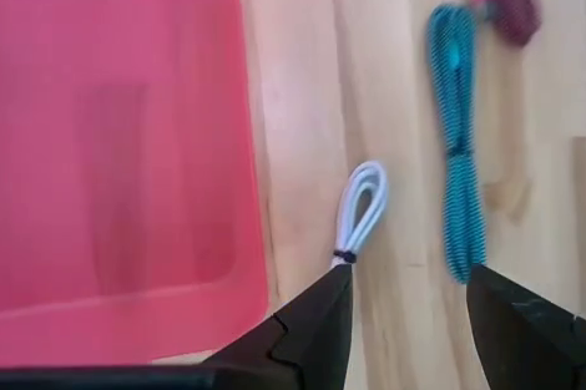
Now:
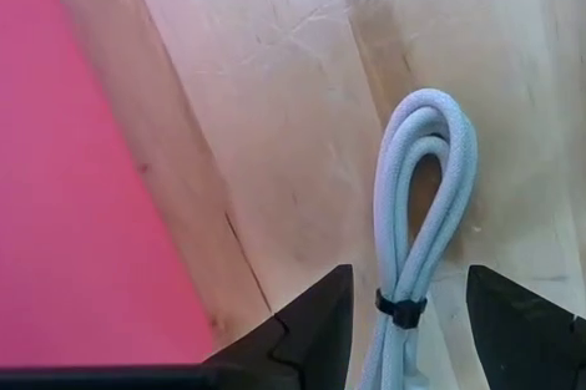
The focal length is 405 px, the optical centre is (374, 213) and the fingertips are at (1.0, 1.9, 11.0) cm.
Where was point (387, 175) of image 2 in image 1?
[348, 197]
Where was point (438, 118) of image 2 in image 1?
[374, 174]
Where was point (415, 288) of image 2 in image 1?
[354, 246]
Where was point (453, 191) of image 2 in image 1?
[376, 206]
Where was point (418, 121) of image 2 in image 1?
[365, 174]
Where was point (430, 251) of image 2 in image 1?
[362, 235]
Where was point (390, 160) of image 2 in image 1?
[351, 191]
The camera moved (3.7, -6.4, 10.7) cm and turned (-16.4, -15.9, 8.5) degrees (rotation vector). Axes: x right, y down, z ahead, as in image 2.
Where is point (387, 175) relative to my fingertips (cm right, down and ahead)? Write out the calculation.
Match in image 1: (348, 197)
Lens distortion: small
Without the rotation = (348, 197) rotated by (16.4, 15.9, -8.5) degrees = (452, 70)
Parallax in y = 70 - 175 = -105 px
Pixels from centre = 70 - 213 = -143 px
Depth = (focal length * move down - pixels from centre * move ahead) / parallax = (405 * (-6.4) - (-143) * 10.7) / (-105) = (-2592 - (-1530.1)) / (-105) = -1061.9 / (-105) = 10.1 cm
Right of the camera = (x - centre x) * depth / focal length = (387 - 374) * 10.1 / 405 = 0.3 cm
Down from the camera = (y - centre y) * depth / focal length = (175 - 213) * 10.1 / 405 = -0.9 cm
From the fingertips = (right, down, depth) - fingertips = (0.3, -0.9, 10.1) - (1.0, 1.9, 11.0) = (-0.7, -2.8, -0.9) cm
Between the fingers? no
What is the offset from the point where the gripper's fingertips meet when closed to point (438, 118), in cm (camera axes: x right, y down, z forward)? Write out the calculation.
Match in image 1: (374, 174)
Lens distortion: small
Without the rotation = (374, 174) rotated by (16.4, 15.9, -8.5) degrees = (478, 37)
Parallax in y = 37 - 118 = -81 px
Pixels from centre = 37 - 213 = -176 px
Depth = (focal length * move down - pixels from centre * move ahead) / parallax = (405 * (-6.4) - (-176) * 10.7) / (-81) = (-2592 - (-1883.2)) / (-81) = -708.8 / (-81) = 8.8 cm
Right of the camera = (x - centre x) * depth / focal length = (438 - 374) * 8.8 / 405 = 1.4 cm
Down from the camera = (y - centre y) * depth / focal length = (118 - 213) * 8.8 / 405 = -2.1 cm
From the fingertips = (right, down, depth) - fingertips = (1.4, -2.1, 8.8) - (1.0, 1.9, 11.0) = (0.4, -4.0, -2.2) cm
Between the fingers? no
